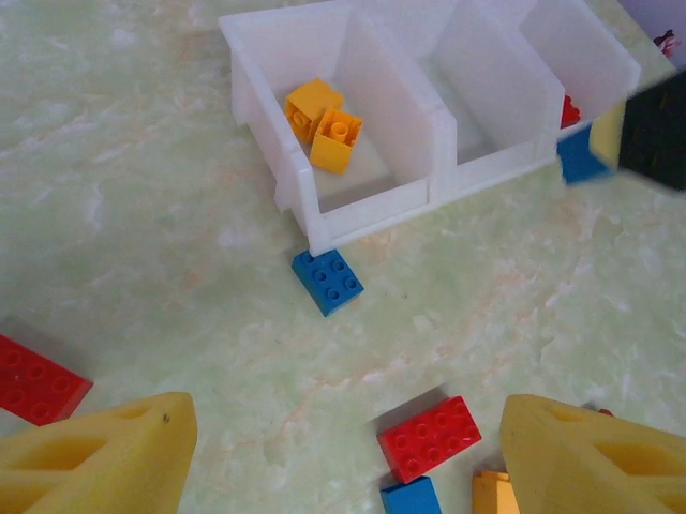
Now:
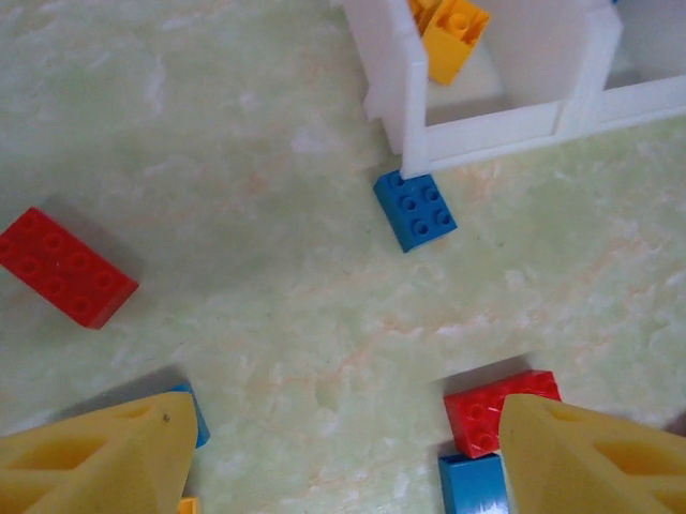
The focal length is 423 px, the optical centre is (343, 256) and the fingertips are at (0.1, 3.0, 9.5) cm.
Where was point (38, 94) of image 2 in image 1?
out of view
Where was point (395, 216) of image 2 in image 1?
[312, 288]
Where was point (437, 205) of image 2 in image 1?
[344, 273]
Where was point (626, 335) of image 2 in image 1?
[521, 354]
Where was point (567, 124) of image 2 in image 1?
[437, 194]
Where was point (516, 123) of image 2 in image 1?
[397, 199]
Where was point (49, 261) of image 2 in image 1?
[9, 376]
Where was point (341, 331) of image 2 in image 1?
[279, 393]
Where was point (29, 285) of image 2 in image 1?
out of view
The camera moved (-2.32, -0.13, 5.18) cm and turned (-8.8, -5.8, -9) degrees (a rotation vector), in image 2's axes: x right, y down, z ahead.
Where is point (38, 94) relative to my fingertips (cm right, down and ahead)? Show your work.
In image 1: out of view, so can't triangulate
Estimated depth ~ 24.8 cm
Right of the camera ~ -18.1 cm
Down from the camera ~ -9.6 cm
From the fingertips = (right, down, depth) - fingertips = (-18.1, -9.6, 24.8) - (0.1, 3.0, 9.5) = (-18.2, -12.6, 15.3) cm
Would closing now pinch that exact spot? no
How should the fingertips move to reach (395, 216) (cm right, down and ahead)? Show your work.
In image 1: (312, 288)
Lens distortion: small
With the camera's turn undone = (312, 288) rotated by (8.8, 5.8, 9) degrees = (355, 221)
Parallax in x = 355 - 395 = -40 px
Pixels from centre = 355 - 343 = 12 px
Depth = (focal length * move right - pixels from centre * move ahead) / parallax = (423 * (-2.32) - 12 * 5.18) / (-40) = (-981.36 - 62.16) / (-40) = -1043.52 / (-40) = 26.1 cm
Right of the camera = (x - centre x) * depth / focal length = (395 - 343) * 26.1 / 423 = 3.2 cm
Down from the camera = (y - centre y) * depth / focal length = (216 - 256) * 26.1 / 423 = -2.5 cm
From the fingertips = (right, down, depth) - fingertips = (3.2, -2.5, 26.1) - (0.1, 3.0, 9.5) = (3.1, -5.5, 16.6) cm
Would closing now pinch that exact spot? no
